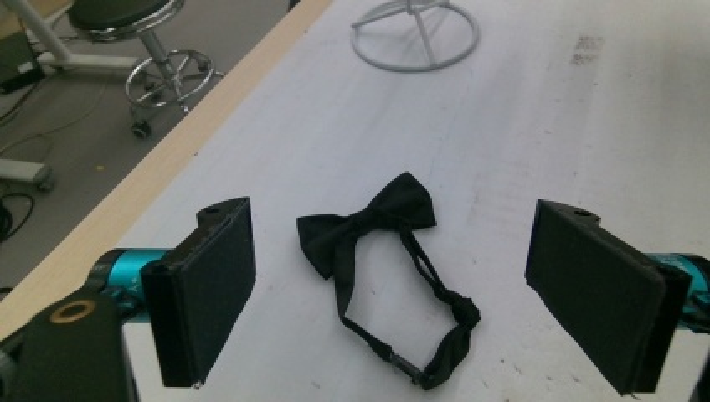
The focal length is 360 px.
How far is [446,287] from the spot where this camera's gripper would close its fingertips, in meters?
0.14

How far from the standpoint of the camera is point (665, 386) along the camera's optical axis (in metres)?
0.19

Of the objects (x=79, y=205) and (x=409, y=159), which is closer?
(x=409, y=159)

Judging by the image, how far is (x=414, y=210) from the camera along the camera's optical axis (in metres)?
0.26

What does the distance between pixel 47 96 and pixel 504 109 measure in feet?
6.34

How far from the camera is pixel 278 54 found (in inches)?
16.52

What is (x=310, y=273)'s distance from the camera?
10.00 inches

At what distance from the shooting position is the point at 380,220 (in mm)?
259

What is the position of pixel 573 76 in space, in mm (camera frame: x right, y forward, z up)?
(203, 336, 116)

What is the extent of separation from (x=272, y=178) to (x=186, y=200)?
73 millimetres

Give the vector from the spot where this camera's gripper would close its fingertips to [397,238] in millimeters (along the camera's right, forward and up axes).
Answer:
(21, 148, -20)

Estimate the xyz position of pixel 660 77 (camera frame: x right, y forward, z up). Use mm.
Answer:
(274, 323, 110)

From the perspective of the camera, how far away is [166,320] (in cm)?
6.4

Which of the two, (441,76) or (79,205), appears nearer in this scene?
(441,76)

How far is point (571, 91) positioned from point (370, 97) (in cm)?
18.2

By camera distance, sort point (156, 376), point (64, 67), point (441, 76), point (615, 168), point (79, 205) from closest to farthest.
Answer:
point (156, 376)
point (615, 168)
point (441, 76)
point (79, 205)
point (64, 67)

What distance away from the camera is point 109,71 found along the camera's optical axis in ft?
5.01

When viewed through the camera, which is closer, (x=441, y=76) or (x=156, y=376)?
(x=156, y=376)

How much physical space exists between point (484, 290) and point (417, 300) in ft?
0.14

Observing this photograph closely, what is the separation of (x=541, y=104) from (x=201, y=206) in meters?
0.30

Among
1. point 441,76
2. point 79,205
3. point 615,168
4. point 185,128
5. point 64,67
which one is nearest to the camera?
point 615,168

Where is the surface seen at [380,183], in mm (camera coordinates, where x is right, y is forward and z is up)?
(21, 291, 14)

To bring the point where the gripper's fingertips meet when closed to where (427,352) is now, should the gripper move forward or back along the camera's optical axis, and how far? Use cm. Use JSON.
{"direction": "forward", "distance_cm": 10.3}

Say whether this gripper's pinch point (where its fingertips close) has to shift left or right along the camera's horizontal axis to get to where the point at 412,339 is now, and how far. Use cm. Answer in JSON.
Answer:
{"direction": "right", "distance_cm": 2.6}

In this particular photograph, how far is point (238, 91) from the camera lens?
0.40 m

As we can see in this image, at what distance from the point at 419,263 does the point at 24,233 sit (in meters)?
1.42

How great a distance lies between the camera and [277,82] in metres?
0.38
